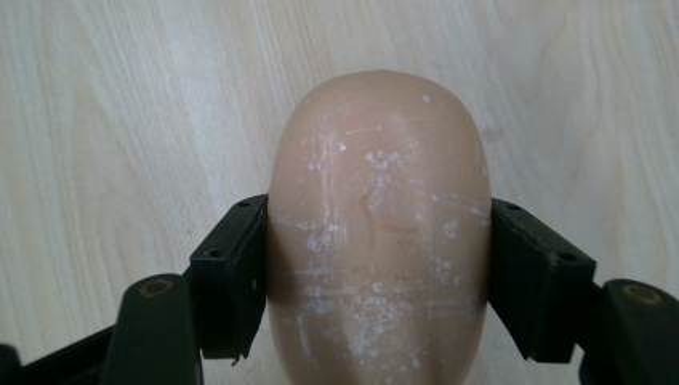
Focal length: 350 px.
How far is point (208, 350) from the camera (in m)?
0.071
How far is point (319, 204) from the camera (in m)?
0.074
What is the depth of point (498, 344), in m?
0.134
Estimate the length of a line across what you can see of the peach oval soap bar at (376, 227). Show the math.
True span ~ 5.2 cm
Edge pixels: (268, 227), (489, 227)
Span in pixels = 489 - 268 = 221 px
